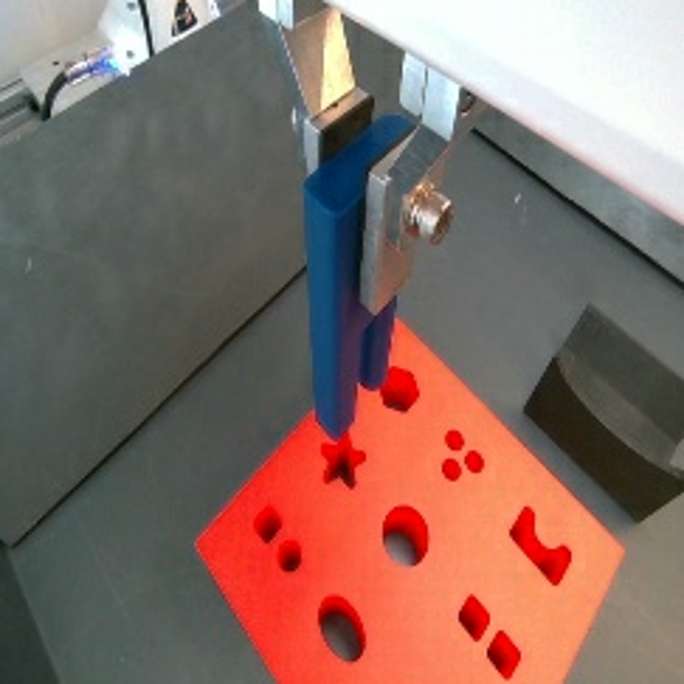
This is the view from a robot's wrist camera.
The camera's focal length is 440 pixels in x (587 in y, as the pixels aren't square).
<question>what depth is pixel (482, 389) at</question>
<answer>I'd estimate 44.5 cm.</answer>
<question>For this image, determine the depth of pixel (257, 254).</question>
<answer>Around 46.6 cm.</answer>
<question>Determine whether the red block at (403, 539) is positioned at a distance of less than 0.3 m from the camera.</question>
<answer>No.</answer>
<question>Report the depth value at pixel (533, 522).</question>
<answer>34.0 cm or so.</answer>
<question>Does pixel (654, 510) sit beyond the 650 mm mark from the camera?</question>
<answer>No.</answer>
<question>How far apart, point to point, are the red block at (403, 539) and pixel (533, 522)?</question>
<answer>My estimate is 10.2 cm.</answer>
